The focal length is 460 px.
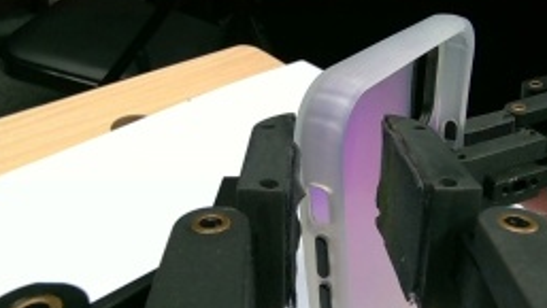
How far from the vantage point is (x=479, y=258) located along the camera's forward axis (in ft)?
0.22

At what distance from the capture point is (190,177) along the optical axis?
16.31 inches

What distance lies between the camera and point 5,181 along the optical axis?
37.9 centimetres

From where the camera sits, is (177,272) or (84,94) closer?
(177,272)

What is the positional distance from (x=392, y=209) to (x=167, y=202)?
0.32 metres

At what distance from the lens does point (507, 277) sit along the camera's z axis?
0.192ft

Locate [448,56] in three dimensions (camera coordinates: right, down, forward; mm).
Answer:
(49, -28, 127)

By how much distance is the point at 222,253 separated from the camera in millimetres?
66

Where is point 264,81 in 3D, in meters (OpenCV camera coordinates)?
(-0.009, -0.087, 0.557)

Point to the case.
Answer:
[360,177]

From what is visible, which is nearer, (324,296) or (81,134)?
(324,296)

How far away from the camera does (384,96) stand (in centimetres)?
11.9

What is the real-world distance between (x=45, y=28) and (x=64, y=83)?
16.7 cm

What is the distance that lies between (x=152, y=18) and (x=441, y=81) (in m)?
0.73

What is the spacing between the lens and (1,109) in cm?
144.6

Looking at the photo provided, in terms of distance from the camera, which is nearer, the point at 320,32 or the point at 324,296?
the point at 324,296

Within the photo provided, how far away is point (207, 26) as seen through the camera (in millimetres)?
1146

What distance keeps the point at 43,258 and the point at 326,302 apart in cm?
29.0
